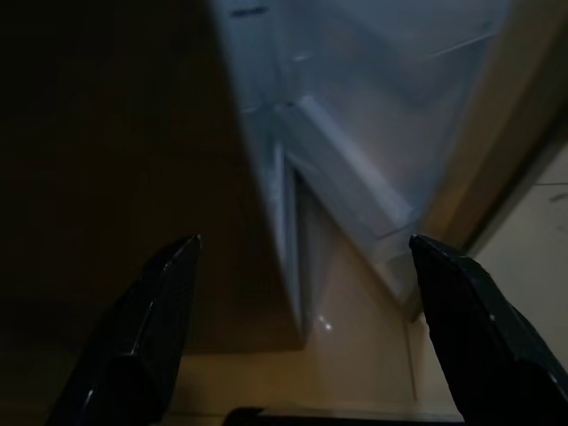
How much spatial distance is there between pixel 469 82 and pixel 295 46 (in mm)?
454

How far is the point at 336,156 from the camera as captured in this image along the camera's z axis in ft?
2.190

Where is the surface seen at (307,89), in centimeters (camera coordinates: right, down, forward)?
(4.2, -25.4, 74.5)

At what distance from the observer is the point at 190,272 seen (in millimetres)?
101

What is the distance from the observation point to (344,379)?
73.9cm

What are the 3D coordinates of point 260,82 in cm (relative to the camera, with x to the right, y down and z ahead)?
(-5.4, -26.4, 73.7)

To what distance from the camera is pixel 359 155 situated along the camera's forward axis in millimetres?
645

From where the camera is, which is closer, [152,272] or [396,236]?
[152,272]

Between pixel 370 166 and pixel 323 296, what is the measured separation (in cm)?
35.3

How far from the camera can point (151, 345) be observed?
2.81 inches

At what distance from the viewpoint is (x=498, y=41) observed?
251mm

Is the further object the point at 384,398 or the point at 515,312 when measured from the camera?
the point at 384,398

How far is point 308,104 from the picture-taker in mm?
761

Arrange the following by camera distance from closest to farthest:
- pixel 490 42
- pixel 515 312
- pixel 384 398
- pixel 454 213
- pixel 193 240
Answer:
pixel 515 312, pixel 193 240, pixel 490 42, pixel 454 213, pixel 384 398

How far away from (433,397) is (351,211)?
1.428 ft

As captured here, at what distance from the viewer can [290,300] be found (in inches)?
20.96

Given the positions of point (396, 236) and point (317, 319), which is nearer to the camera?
point (396, 236)

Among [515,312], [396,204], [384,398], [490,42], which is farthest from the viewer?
[384,398]

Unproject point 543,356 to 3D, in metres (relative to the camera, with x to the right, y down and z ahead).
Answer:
(0.045, 0.025, 0.063)

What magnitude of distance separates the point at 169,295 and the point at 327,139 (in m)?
0.649

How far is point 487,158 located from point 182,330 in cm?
32.8

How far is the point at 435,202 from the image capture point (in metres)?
0.409

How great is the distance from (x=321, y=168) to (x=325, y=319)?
1.163ft
